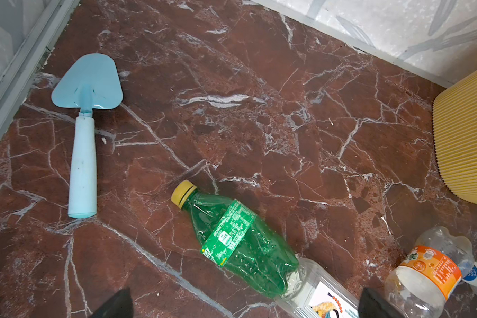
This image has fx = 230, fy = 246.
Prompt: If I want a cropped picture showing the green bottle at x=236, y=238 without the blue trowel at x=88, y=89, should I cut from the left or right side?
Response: Left.

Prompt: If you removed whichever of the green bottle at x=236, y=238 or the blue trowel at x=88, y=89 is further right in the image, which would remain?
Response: The blue trowel.

